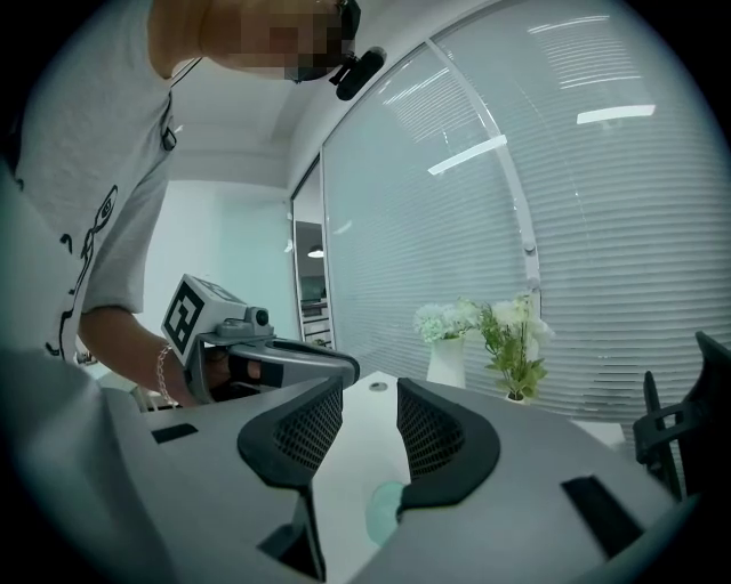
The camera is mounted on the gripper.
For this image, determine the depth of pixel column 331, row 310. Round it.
116 centimetres
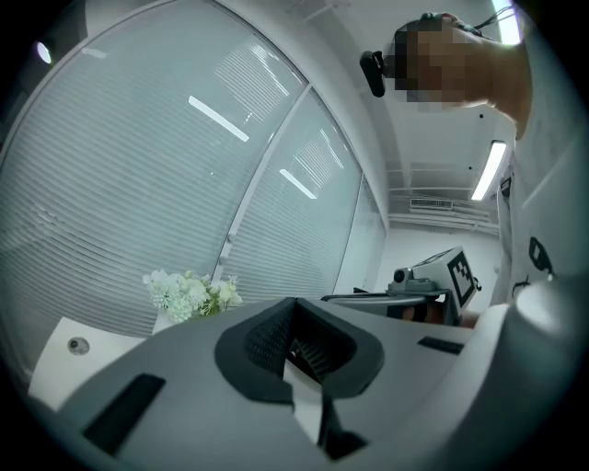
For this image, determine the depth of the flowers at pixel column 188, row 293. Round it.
22 centimetres
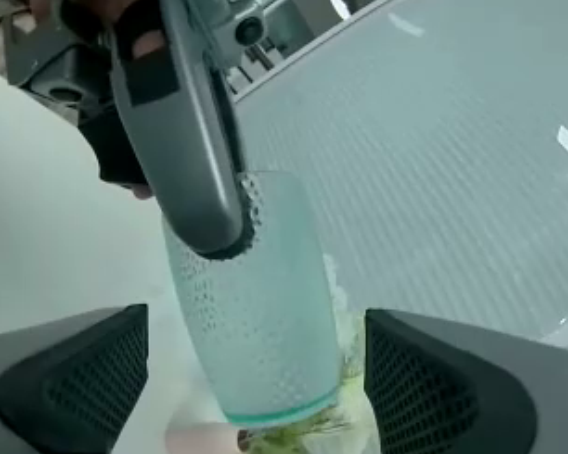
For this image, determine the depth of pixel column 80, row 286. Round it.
34 centimetres
